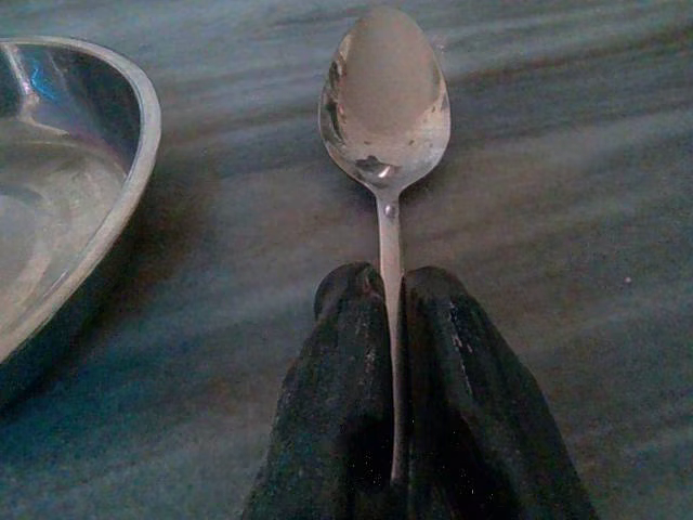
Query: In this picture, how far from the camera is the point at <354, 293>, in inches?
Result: Close to 3.4 in.
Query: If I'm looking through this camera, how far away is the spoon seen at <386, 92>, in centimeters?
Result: 13.1 cm or so.
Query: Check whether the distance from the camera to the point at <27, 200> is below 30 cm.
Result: yes
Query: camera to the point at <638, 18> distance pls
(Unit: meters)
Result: Depth: 0.174 m.
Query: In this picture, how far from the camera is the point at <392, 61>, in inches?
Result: 5.2 in.
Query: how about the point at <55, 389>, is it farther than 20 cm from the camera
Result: no
